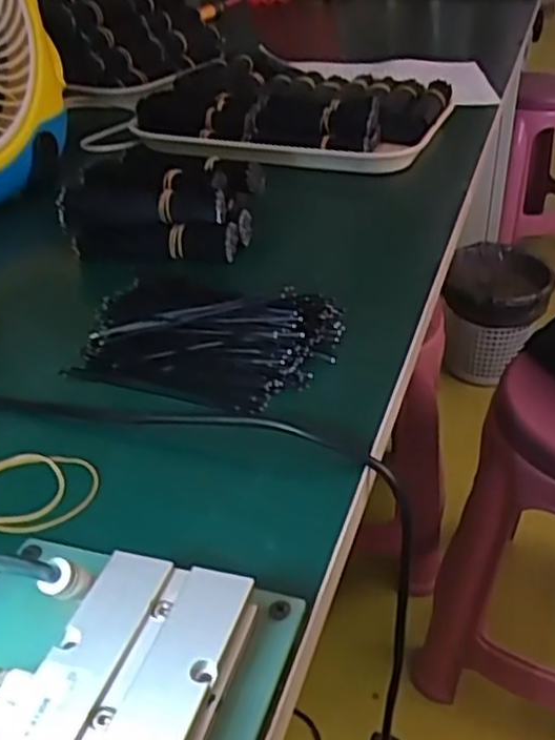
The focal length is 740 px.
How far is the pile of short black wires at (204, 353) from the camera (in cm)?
43.2
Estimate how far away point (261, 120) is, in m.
0.744
